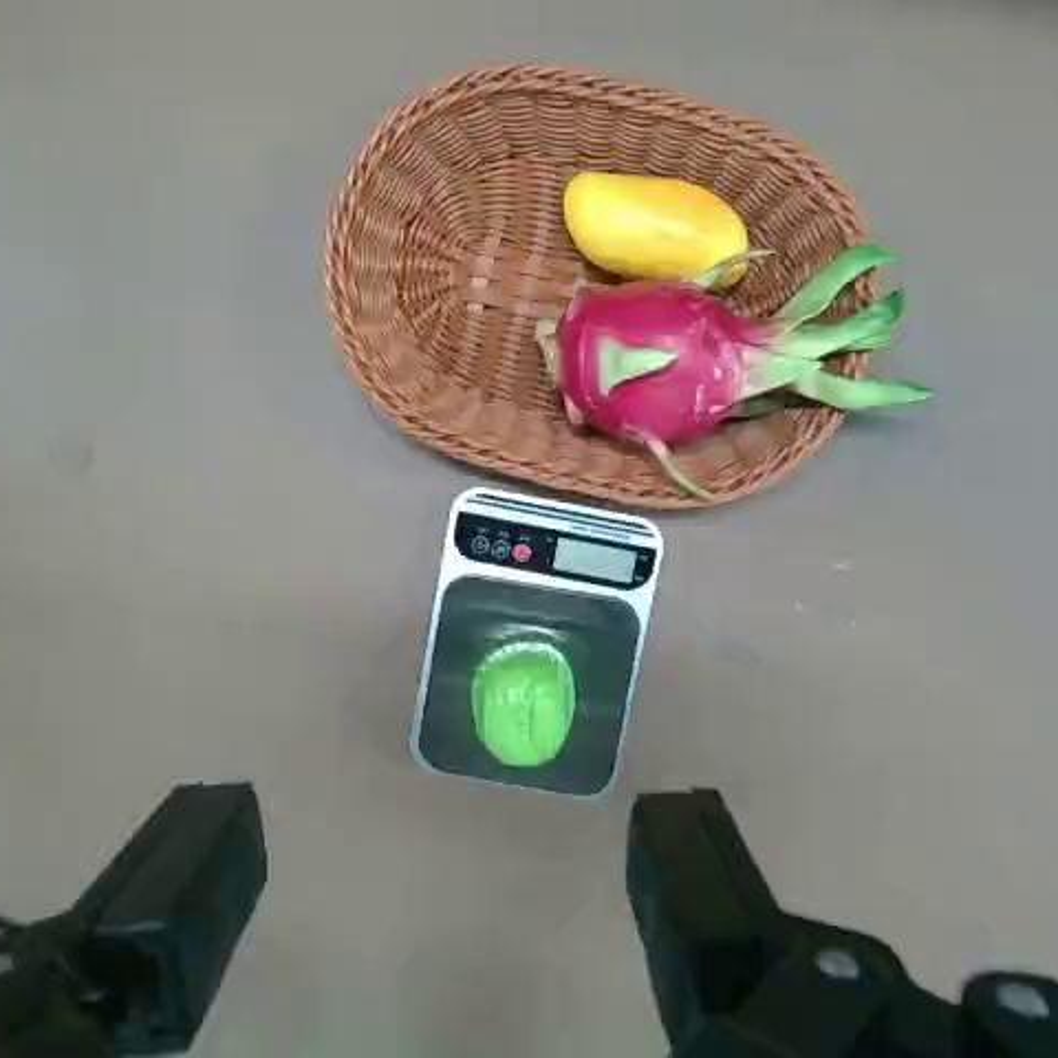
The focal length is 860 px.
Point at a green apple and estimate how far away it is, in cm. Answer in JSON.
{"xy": [527, 706], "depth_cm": 51.7}
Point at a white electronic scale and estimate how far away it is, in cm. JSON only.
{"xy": [532, 642], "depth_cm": 59.1}
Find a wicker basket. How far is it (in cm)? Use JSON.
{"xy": [391, 333], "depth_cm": 57.4}
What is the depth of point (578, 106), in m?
0.520
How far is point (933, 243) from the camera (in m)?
0.579
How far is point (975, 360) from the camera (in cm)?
58.7
